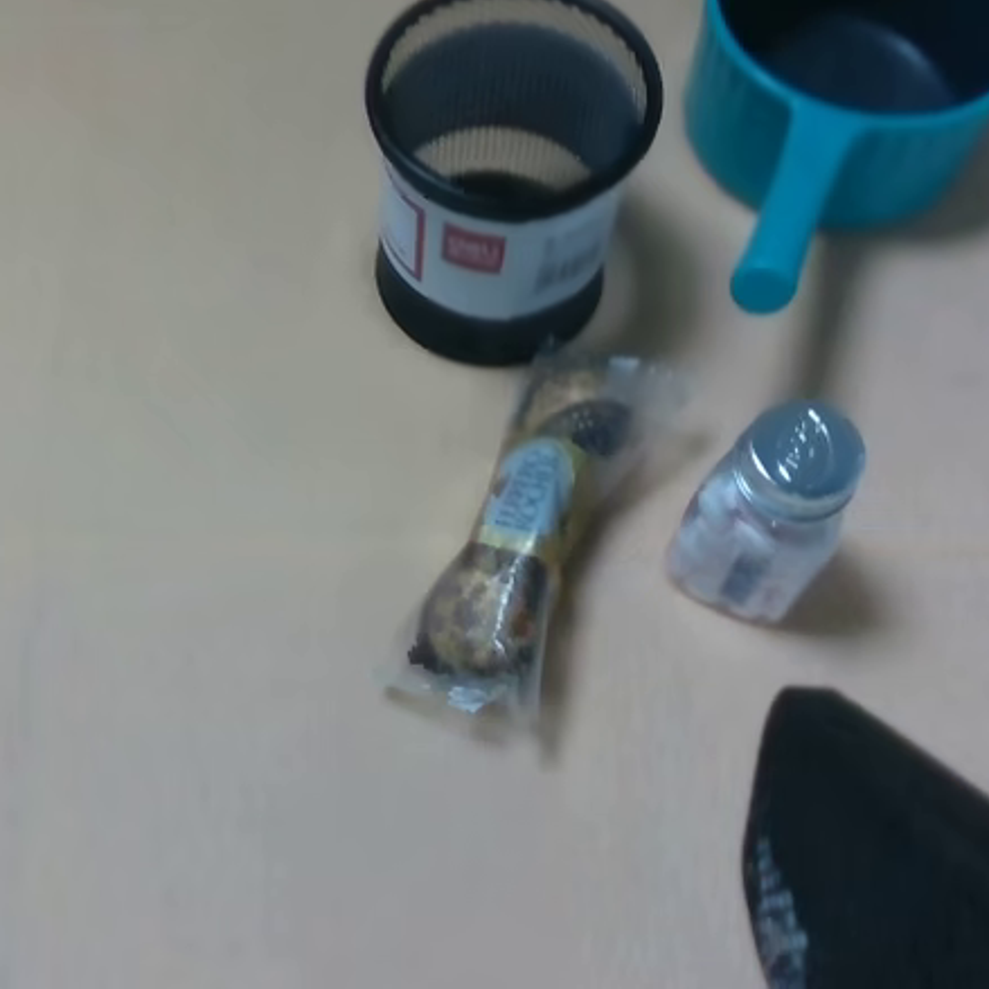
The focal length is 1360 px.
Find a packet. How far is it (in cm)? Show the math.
Pixel: (591, 413)
Edges: (456, 705), (619, 358)
Apparent size = sqrt((619 - 456)^2 + (705 - 358)^2) = 383 px
True size: about 12.7 cm
Depth = focal length * true size / apparent size = 1360 * 12.7 / 383 = 45.1 cm
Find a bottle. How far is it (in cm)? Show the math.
Pixel: (758, 537)
Edges: (712, 469), (834, 550)
Apparent size = sqrt((834 - 712)^2 + (550 - 469)^2) = 146 px
True size: about 4.0 cm
Depth = focal length * true size / apparent size = 1360 * 4.0 / 146 = 37.3 cm
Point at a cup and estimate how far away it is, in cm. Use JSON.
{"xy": [848, 77], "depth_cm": 51.2}
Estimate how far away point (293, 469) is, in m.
0.467
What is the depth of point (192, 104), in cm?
54.8
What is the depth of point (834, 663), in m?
0.427
